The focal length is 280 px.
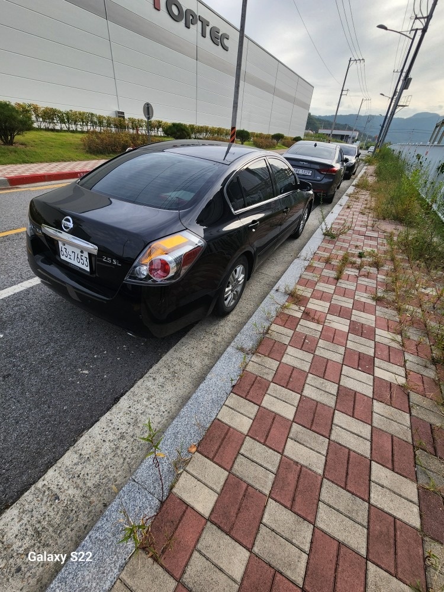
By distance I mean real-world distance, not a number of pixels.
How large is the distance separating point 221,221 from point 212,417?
1561mm

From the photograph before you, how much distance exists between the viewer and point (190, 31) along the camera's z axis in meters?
24.4

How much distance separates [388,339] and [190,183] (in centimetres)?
245

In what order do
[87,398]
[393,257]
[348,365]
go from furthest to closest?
[393,257] → [348,365] → [87,398]

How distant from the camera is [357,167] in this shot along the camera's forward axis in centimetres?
1688

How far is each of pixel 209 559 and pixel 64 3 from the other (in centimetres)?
2421

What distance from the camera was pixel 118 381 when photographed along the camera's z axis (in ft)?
7.19

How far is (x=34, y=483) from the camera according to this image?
5.05 ft

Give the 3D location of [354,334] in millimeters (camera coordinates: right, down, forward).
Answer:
(1362, 391, 2887)

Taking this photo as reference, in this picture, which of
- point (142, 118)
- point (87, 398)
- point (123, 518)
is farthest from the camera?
point (142, 118)

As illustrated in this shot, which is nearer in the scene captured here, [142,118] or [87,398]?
[87,398]

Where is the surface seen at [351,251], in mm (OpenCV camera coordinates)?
(2303, -792, 4992)

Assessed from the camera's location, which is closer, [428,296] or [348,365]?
[348,365]

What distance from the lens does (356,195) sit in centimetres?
930

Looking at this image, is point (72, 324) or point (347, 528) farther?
point (72, 324)

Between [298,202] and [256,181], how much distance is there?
5.31ft

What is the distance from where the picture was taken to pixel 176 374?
2320 mm

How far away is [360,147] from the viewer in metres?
63.0

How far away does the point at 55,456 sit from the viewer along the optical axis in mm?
1681

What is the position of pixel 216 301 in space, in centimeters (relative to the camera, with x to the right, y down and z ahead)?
(-5, 5, 268)

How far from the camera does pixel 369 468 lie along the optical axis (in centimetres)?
173

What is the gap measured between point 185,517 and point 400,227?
7.13 meters

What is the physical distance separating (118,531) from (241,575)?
23.9 inches
